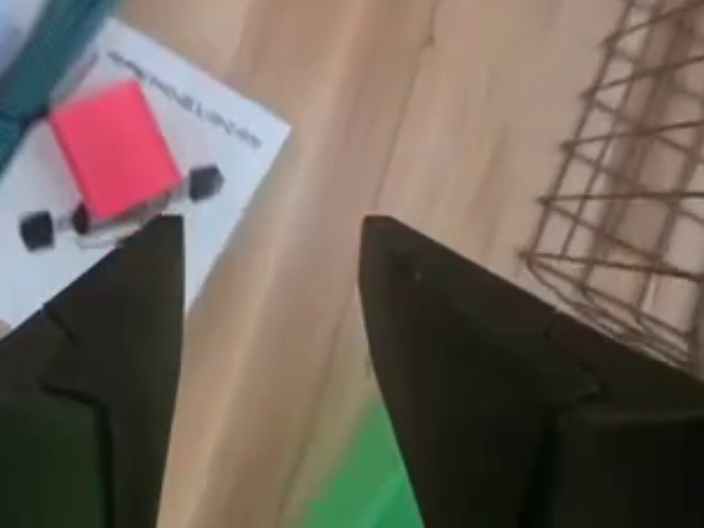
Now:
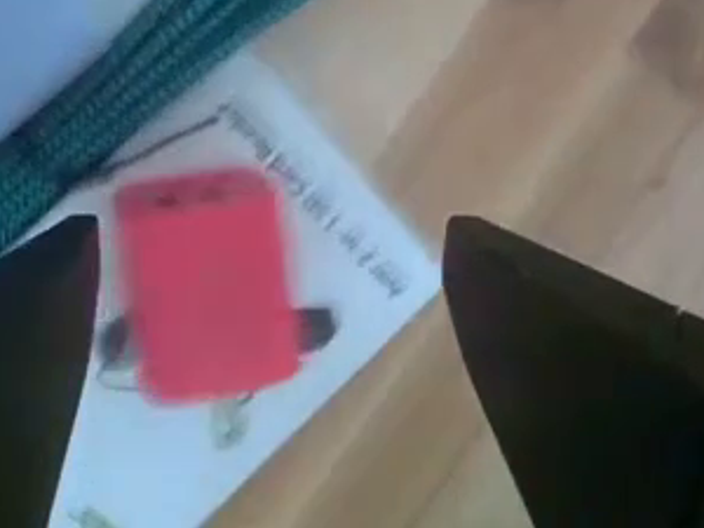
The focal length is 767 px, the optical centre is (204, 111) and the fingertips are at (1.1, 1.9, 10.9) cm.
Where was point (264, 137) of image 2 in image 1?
[137, 66]
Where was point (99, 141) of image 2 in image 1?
[37, 94]
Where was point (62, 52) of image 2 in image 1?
[1, 49]
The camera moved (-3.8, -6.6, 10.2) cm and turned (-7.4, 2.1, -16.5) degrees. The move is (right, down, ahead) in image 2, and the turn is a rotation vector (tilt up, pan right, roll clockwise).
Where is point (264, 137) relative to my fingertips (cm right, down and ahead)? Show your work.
Same point in image 1: (137, 66)
Lens distortion: small
Without the rotation = (137, 66) rotated by (7.4, -2.1, 16.5) degrees = (138, -55)
Parallax in y = -55 - 137 = -192 px
Pixels from centre = -55 - 111 = -166 px
Depth = (focal length · move down - pixels from centre · move ahead) / parallax = (767 · (-6.6) - (-166) · 10.2) / (-192) = (-5062.2 - (-1693.2)) / (-192) = -3369 / (-192) = 17.5 cm
Right of the camera = (x - centre x) · depth / focal length = (264 - 204) · 17.5 / 767 = 1.4 cm
Down from the camera = (y - centre y) · depth / focal length = (137 - 111) · 17.5 / 767 = 0.6 cm
From the fingertips = (right, down, depth) - fingertips = (1.4, 0.6, 17.5) - (1.1, 1.9, 10.9) = (0.3, -1.3, 6.6) cm
Between the fingers? no
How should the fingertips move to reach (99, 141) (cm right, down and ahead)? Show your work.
Same point in image 1: (37, 94)
Lens distortion: small
Without the rotation = (37, 94) rotated by (7.4, -2.1, 16.5) degrees = (31, -57)
Parallax in y = -57 - 141 = -198 px
Pixels from centre = -57 - 111 = -168 px
Depth = (focal length · move down - pixels from centre · move ahead) / parallax = (767 · (-6.6) - (-168) · 10.2) / (-198) = (-5062.2 - (-1713.6)) / (-198) = -3348.6 / (-198) = 16.9 cm
Right of the camera = (x - centre x) · depth / focal length = (99 - 204) · 16.9 / 767 = -2.3 cm
Down from the camera = (y - centre y) · depth / focal length = (141 - 111) · 16.9 / 767 = 0.7 cm
From the fingertips = (right, down, depth) - fingertips = (-2.3, 0.7, 16.9) - (1.1, 1.9, 10.9) = (-3.4, -1.2, 6.0) cm
Between the fingers? no
